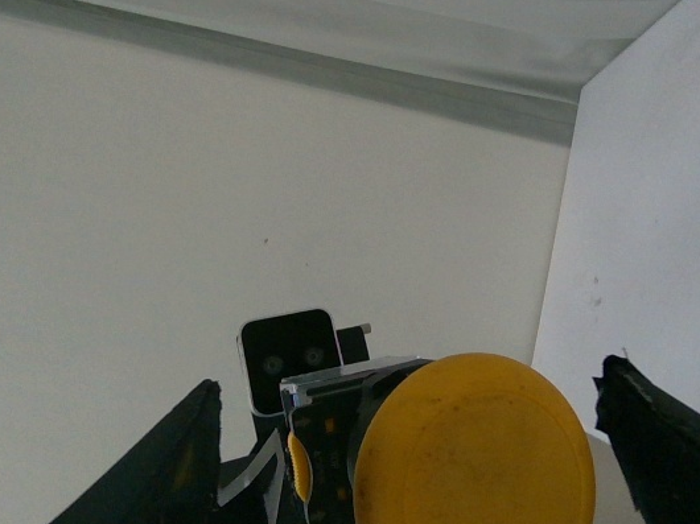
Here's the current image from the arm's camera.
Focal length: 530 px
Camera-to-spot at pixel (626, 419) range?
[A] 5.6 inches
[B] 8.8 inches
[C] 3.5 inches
[C] 3.5 inches
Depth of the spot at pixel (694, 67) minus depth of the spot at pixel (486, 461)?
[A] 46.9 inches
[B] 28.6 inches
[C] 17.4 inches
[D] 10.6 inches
[C] 17.4 inches
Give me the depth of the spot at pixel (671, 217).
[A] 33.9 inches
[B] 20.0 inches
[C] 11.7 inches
[B] 20.0 inches
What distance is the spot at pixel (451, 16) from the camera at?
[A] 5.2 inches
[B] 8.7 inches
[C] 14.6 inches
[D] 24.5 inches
[D] 24.5 inches
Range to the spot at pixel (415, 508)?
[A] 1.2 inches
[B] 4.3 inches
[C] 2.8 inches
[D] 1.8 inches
[C] 2.8 inches
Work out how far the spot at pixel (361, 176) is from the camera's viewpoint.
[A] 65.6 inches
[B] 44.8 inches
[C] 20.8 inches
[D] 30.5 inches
[D] 30.5 inches
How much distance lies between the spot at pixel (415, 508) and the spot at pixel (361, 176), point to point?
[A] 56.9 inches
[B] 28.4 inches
[B] 28.4 inches
